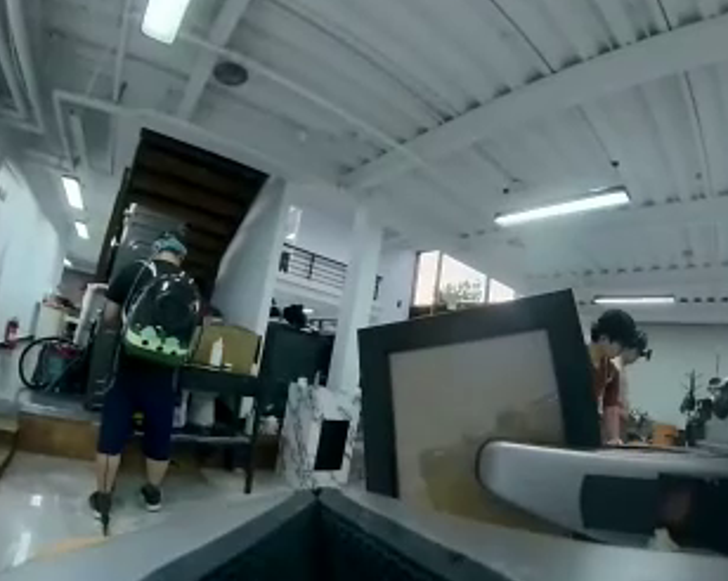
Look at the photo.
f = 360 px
pixel of the backpack: [166, 305]
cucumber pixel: Not found.
